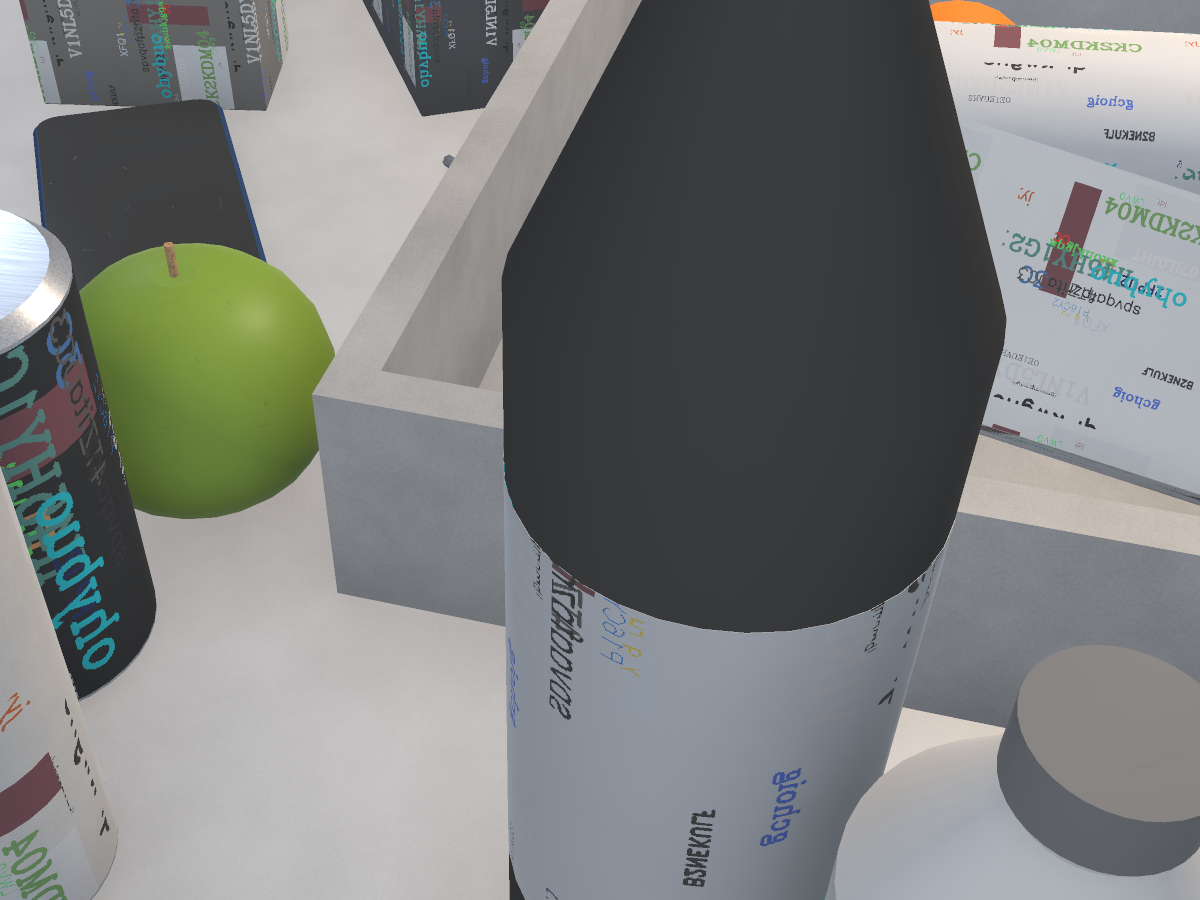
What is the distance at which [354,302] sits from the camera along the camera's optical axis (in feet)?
1.712

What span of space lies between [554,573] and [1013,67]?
310 millimetres

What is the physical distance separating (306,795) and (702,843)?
14.8cm

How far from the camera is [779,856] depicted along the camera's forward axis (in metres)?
0.257

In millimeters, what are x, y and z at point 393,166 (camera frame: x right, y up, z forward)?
(-85, 117, 593)

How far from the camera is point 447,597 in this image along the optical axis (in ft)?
1.335

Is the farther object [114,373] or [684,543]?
[114,373]

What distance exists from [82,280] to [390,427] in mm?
202

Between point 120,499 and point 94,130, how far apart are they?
0.913 ft

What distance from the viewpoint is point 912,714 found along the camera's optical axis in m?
0.391

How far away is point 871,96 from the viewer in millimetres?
177

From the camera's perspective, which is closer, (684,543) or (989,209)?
(684,543)

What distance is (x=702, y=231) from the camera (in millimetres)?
182

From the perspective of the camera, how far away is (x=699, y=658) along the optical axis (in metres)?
0.218

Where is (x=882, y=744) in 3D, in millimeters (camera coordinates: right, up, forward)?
(51, -53, 257)

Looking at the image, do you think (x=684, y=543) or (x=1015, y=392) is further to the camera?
(x=1015, y=392)

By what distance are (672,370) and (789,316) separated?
17mm

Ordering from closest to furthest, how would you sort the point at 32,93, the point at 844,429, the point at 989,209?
the point at 844,429, the point at 989,209, the point at 32,93

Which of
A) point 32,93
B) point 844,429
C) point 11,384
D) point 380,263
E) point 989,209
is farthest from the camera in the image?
point 32,93

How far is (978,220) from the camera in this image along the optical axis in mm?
201

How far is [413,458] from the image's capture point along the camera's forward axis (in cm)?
37.4

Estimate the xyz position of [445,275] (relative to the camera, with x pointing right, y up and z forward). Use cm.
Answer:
(-4.5, 5.1, 41.9)

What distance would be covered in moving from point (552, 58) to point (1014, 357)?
21.2cm
